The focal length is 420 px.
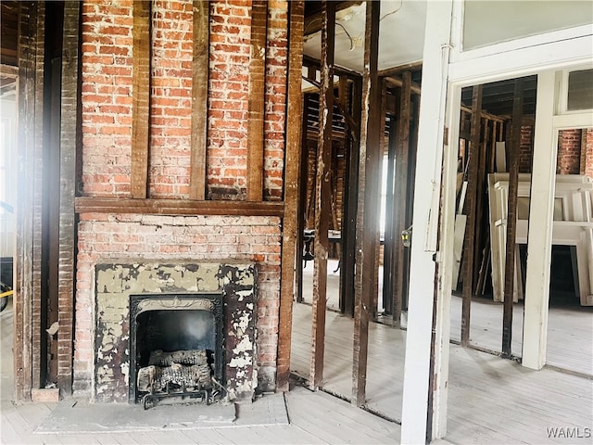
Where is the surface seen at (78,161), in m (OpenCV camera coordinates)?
(-1.45, -0.40, 2.76)

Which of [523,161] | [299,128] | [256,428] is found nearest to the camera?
[256,428]

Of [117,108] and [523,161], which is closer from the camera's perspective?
[117,108]

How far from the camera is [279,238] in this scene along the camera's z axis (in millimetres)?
2986

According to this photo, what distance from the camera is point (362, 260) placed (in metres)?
2.88

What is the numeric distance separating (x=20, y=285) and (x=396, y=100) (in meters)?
4.41

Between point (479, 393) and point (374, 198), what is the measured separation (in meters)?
1.66

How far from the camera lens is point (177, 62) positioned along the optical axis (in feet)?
9.28

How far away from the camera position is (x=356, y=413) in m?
2.74

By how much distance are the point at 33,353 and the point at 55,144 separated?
4.66ft

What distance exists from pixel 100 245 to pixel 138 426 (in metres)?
1.18

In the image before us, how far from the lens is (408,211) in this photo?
5410 mm

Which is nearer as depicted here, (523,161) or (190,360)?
(190,360)

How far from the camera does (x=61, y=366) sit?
278cm

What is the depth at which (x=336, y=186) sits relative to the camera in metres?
10.7

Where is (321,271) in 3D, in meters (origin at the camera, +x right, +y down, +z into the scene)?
(0.19, 0.36, 3.09)

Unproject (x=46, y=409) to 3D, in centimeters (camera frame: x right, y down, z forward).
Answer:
(-161, 120, 268)

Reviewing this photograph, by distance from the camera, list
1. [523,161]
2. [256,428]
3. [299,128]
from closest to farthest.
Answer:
[256,428]
[299,128]
[523,161]

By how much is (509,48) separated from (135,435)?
2.91 m

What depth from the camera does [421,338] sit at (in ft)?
7.78

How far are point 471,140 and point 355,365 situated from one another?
2.67m

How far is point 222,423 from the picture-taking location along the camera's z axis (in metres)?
2.54
